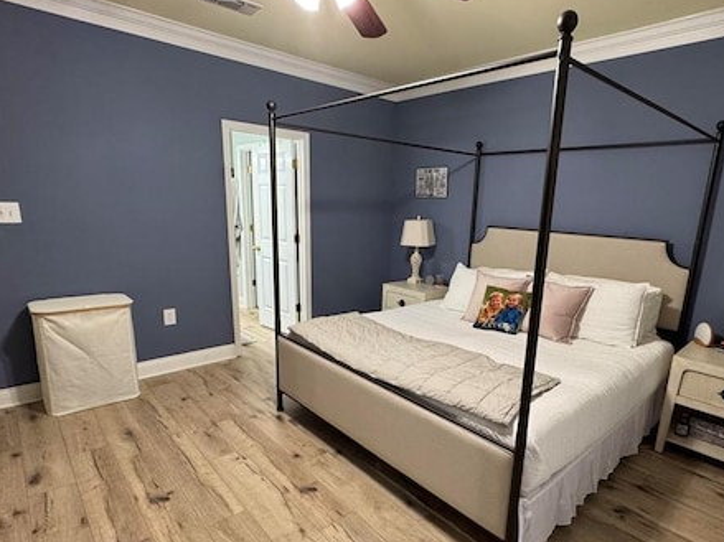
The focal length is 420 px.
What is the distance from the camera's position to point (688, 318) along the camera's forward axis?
2481 mm

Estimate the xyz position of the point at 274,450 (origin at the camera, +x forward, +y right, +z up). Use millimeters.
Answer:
(2375, -478, -1032)

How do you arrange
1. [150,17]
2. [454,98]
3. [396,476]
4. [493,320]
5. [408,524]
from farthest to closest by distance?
[454,98]
[150,17]
[493,320]
[396,476]
[408,524]

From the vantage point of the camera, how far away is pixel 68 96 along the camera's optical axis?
301 cm

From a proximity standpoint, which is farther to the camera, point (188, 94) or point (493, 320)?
point (188, 94)

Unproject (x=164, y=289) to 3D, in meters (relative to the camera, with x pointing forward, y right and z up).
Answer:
(3.47, -1.51, -0.17)

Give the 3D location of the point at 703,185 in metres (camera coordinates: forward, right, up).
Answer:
(2.43, 2.12, 0.52)

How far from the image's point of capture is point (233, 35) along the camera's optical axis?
3386mm

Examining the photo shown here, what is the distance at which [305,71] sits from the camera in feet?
12.8

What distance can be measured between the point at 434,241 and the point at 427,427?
2.62 meters

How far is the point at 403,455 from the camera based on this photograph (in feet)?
6.12

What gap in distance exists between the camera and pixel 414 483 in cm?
194

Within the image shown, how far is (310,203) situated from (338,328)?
1886 mm

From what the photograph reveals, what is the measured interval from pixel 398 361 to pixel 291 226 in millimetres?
2616

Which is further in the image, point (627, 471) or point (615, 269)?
point (615, 269)

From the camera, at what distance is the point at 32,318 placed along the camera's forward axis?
9.51 ft

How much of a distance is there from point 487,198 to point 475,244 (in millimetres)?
416

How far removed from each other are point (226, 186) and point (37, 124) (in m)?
1.17

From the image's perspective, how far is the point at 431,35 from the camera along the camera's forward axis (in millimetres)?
3025

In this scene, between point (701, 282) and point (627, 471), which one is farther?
point (701, 282)

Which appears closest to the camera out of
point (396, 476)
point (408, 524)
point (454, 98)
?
point (408, 524)

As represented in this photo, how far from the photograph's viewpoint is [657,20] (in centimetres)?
248

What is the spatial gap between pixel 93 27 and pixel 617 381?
148 inches
